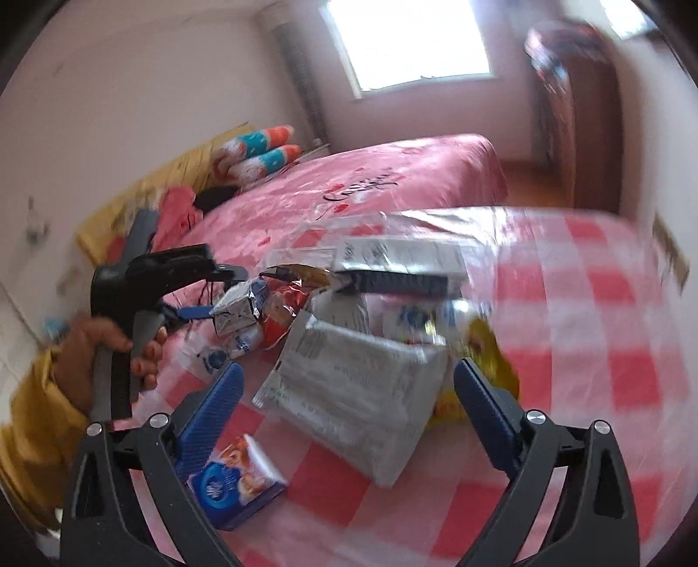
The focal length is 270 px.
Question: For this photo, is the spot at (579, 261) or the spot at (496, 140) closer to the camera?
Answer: the spot at (579, 261)

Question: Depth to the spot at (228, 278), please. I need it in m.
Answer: 0.26 m

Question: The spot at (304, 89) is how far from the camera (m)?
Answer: 2.34 m

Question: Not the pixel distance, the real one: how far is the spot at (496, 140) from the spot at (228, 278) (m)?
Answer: 2.54 m

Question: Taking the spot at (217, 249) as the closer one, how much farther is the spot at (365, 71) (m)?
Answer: 1.11 m

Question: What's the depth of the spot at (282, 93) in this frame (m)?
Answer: 2.43 m

